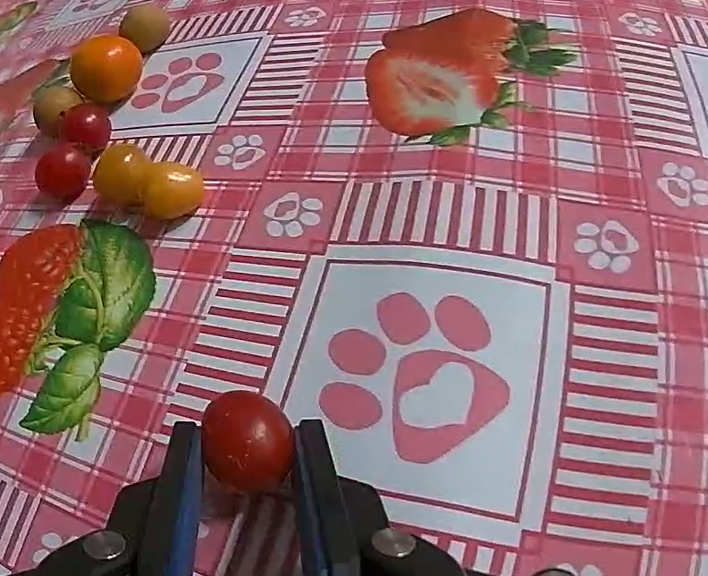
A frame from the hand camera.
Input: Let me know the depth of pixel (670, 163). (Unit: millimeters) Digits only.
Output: 159
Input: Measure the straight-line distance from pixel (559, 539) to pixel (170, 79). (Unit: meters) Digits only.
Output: 0.241
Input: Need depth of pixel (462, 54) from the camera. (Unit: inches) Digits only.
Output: 8.0
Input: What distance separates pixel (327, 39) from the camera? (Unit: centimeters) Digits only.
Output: 22.7
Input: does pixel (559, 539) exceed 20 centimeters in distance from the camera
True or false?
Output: false
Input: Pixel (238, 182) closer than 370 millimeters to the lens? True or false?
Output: true
